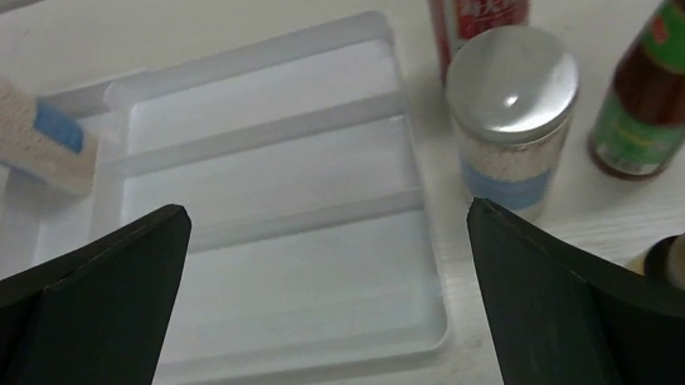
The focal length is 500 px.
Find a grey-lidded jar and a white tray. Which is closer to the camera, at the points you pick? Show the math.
Grey-lidded jar: at (513, 78), depth ≈ 22.1 cm
White tray: at (278, 137), depth ≈ 41.7 cm
Comparison: 22.1 < 41.7
Answer: grey-lidded jar
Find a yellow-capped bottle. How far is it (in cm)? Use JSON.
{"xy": [673, 76], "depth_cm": 22.9}
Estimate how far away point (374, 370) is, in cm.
32.6
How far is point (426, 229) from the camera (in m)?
0.355
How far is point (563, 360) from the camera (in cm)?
8.5
